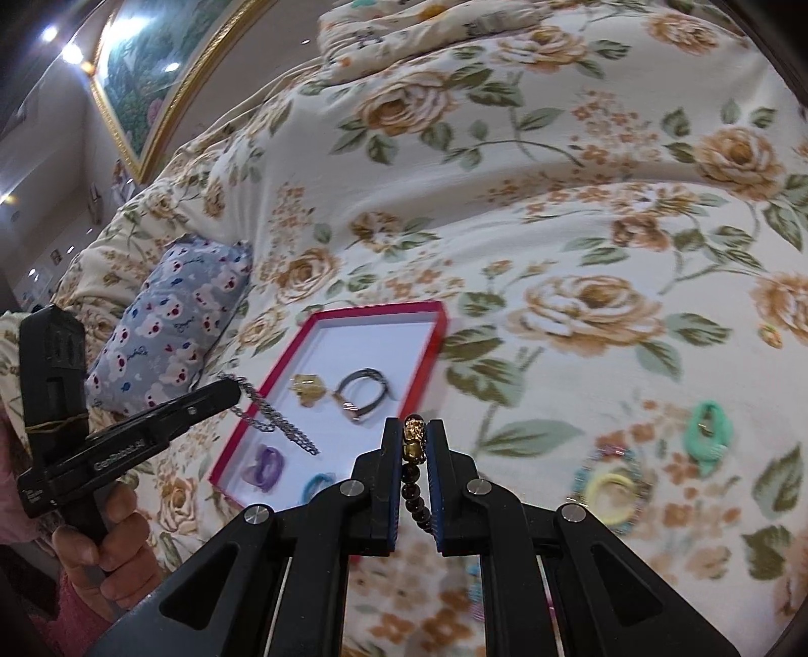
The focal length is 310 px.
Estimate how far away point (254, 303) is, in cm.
70.1
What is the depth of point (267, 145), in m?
0.524
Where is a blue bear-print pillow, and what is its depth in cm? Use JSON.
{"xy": [152, 357], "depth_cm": 52.3}
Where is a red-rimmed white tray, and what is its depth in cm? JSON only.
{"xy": [394, 338], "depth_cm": 38.3}
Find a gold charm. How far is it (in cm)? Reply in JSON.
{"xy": [309, 388], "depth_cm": 34.9}
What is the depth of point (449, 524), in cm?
6.5
